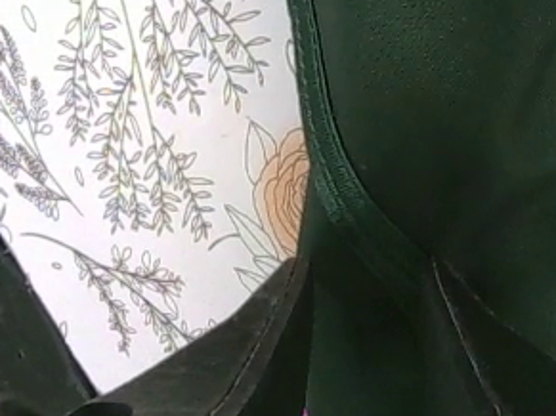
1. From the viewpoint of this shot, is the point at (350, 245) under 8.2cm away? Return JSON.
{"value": false}
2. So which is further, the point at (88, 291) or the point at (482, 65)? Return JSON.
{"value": "point at (88, 291)"}
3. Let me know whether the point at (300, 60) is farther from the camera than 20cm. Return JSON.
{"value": false}
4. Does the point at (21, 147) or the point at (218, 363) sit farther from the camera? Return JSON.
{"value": "point at (21, 147)"}
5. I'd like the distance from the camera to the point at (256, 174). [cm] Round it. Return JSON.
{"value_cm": 19}
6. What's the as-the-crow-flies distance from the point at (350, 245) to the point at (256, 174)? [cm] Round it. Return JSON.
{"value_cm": 6}
